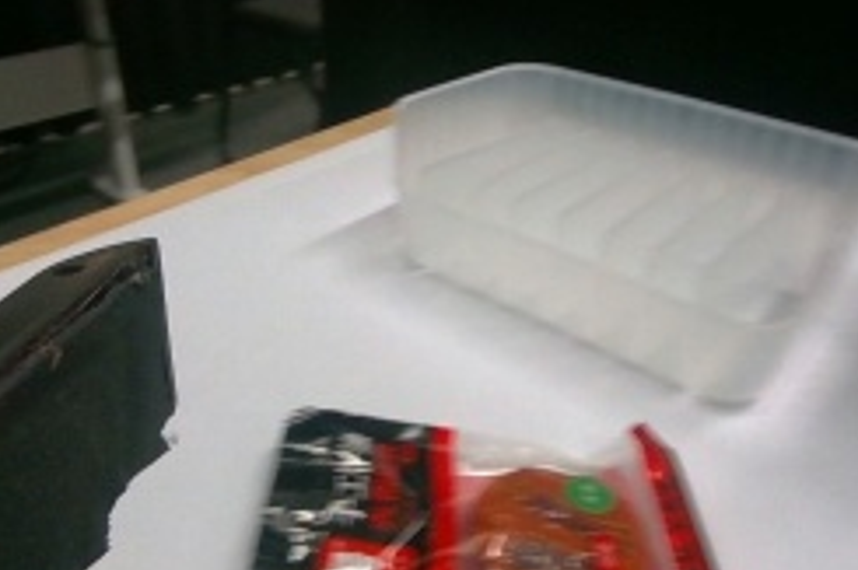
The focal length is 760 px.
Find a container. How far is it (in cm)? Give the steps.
Location: (646, 211)
Edges: (398, 174), (826, 281)
Apparent size = sqrt((826 - 398)**2 + (281 - 174)**2) = 441 px
Physical size ~ 22.2 cm
Distance from the camera = focal length * physical size / apparent size = 760 * 22.2 / 441 = 38.3 cm
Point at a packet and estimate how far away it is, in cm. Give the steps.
Location: (464, 550)
Edges: (260, 538), (698, 538)
Apparent size = 698 - 260 = 438 px
Physical size ~ 14.7 cm
Distance from the camera = focal length * physical size / apparent size = 760 * 14.7 / 438 = 25.5 cm
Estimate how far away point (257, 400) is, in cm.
33.9
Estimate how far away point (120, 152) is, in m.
1.83
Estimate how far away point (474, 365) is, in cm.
36.6
